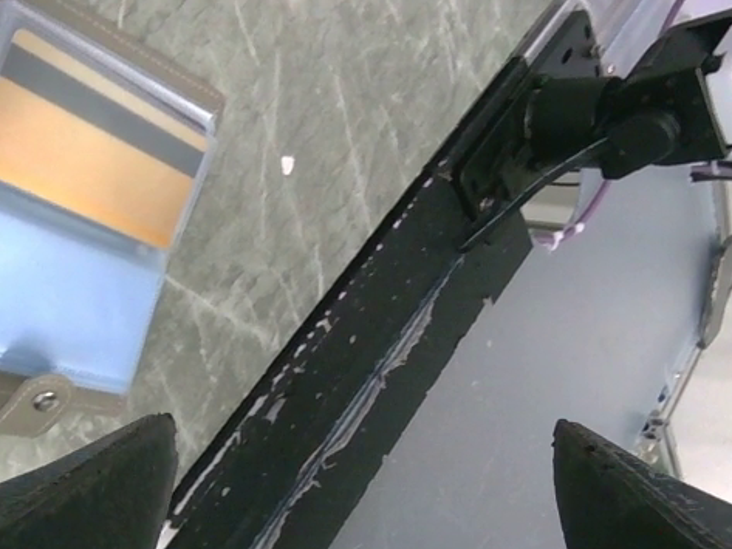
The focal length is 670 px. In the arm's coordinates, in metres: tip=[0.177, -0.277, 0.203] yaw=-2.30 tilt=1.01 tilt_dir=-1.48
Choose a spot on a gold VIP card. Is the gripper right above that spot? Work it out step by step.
Gold VIP card: at (73, 139)
Spot straight below the gripper: (45, 324)
Offset right in the picture ≈ 0.015 m
Offset up in the picture ≈ 0.073 m
Picture right, in the arm's axes = (cos(yaw), sin(yaw)) = (cos(-2.30), sin(-2.30)) = (-0.666, -0.746)
Picture up, in the arm's axes = (-sin(yaw), cos(yaw)) = (0.746, -0.666)
Move = offset right × picture right + offset up × picture up = 0.015 × (-0.666, -0.746) + 0.073 × (0.746, -0.666) = (0.044, -0.060) m
New position = tip + move = (0.177, -0.277) + (0.044, -0.060) = (0.221, -0.337) m
Distance to move = √(0.044² + (-0.060)²) = 0.074 m
Lined up (within 0.02 m)? 0.074 ≥ 0.02, so no
